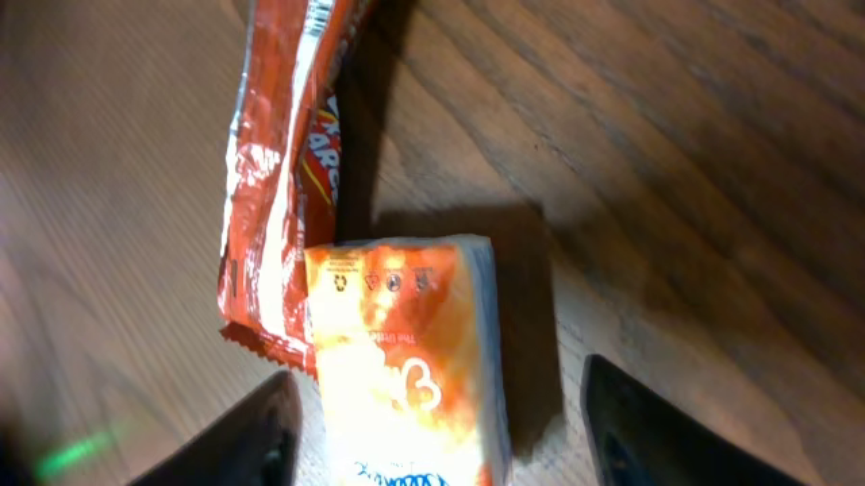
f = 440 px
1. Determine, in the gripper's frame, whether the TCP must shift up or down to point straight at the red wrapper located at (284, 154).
up
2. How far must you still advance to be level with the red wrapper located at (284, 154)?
2.1 in
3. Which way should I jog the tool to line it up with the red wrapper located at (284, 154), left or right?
left
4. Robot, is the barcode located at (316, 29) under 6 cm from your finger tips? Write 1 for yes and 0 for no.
0
